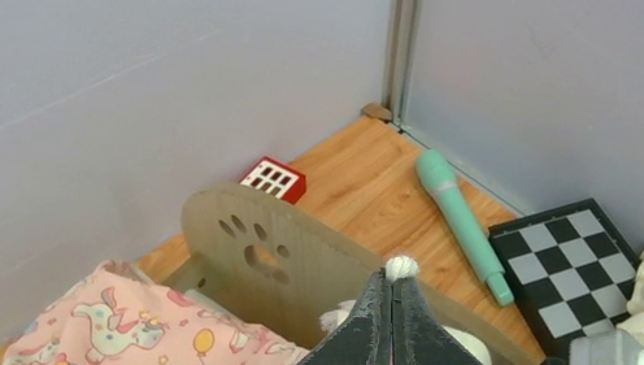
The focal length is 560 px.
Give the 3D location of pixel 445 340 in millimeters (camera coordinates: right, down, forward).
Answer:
(21, 27, 94)

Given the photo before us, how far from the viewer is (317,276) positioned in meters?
0.42

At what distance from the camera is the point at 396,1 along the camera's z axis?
2.471ft

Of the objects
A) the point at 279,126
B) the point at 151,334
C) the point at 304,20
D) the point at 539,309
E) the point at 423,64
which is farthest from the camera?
the point at 423,64

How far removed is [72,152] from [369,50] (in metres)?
0.41

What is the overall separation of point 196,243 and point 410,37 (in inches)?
17.18

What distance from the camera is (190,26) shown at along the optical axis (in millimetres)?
564

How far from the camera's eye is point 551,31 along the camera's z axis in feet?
2.04

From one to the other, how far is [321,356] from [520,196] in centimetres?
76.1

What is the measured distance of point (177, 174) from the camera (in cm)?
66.5

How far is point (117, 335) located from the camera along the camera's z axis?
0.44 meters

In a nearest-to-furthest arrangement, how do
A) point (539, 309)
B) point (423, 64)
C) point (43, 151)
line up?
point (43, 151)
point (539, 309)
point (423, 64)

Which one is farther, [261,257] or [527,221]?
[527,221]

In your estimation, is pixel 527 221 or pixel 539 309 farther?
pixel 527 221

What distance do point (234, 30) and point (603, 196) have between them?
1.594ft

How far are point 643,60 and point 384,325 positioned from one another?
57.9 centimetres

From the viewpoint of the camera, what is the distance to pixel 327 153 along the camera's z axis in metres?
0.81

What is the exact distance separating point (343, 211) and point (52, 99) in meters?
0.36

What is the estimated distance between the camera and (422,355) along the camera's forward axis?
0.286 ft

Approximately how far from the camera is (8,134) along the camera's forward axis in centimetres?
50.0

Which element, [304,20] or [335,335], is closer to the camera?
[335,335]

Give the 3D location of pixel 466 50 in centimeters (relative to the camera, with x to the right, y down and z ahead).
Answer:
(19.1, -17.4, 73.2)

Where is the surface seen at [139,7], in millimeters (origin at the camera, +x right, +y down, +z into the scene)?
(-154, -150, 517)
